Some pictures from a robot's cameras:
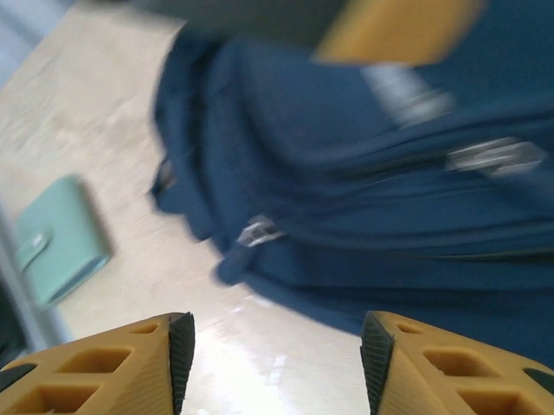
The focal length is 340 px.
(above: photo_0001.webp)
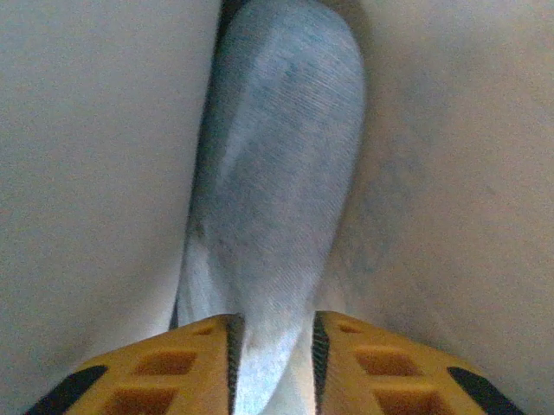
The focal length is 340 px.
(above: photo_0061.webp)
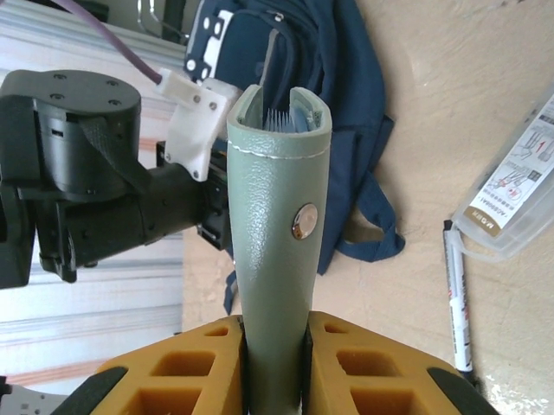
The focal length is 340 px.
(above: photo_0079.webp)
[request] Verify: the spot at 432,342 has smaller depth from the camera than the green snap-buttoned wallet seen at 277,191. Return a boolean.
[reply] False
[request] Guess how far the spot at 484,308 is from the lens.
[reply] 22.2 centimetres.
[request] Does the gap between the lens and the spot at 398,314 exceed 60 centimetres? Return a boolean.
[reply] False
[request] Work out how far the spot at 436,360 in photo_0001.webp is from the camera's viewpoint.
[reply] 7.1 centimetres.
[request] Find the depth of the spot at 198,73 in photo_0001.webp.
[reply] 25.1 centimetres.
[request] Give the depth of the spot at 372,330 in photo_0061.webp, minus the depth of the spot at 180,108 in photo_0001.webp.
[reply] -16.3 centimetres.
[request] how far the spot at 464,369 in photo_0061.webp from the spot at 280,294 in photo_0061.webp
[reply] 5.2 centimetres.
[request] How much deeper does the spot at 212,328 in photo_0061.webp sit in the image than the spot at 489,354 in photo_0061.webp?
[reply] 2.0 centimetres.
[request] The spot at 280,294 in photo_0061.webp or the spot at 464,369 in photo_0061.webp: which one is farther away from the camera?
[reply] The spot at 280,294 in photo_0061.webp.
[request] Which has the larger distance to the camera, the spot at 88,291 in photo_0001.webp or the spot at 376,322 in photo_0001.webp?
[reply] The spot at 88,291 in photo_0001.webp.
